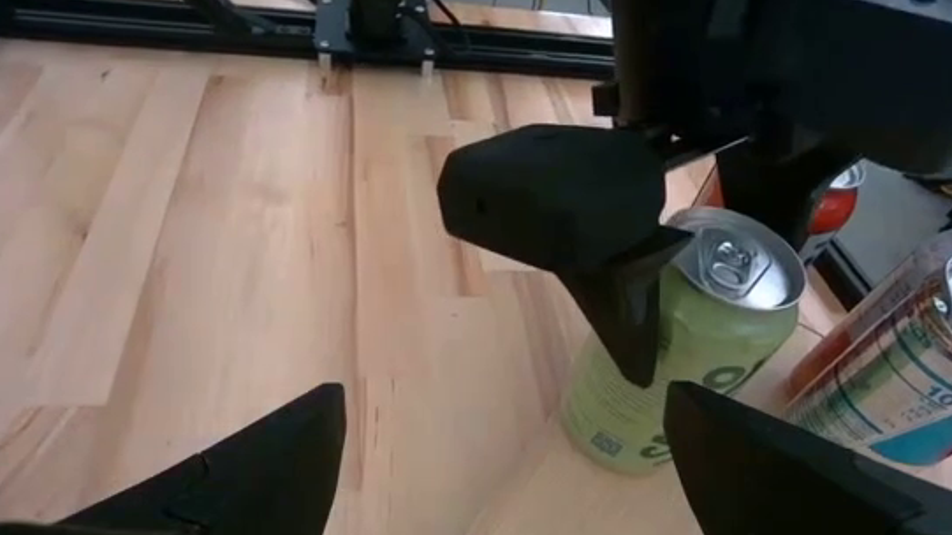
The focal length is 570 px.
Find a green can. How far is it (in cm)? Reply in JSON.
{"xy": [734, 280], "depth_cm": 20.5}
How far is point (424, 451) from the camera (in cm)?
32.4
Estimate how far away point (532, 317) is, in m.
0.406
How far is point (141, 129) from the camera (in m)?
0.484
